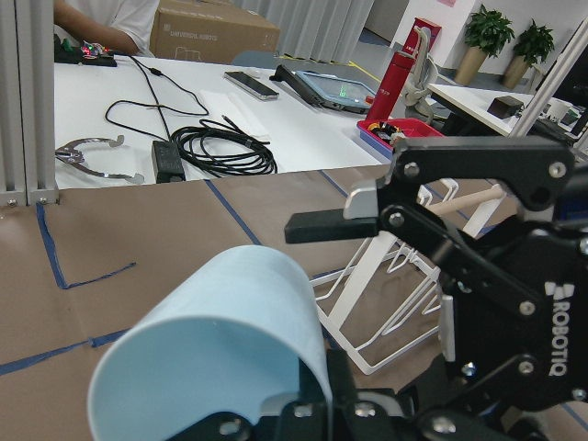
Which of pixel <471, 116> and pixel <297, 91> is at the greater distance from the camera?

pixel <471, 116>

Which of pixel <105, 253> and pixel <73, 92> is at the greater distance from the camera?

pixel <73, 92>

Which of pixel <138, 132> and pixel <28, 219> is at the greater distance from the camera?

pixel <138, 132>

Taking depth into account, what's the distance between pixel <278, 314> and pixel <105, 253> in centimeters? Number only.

41.0

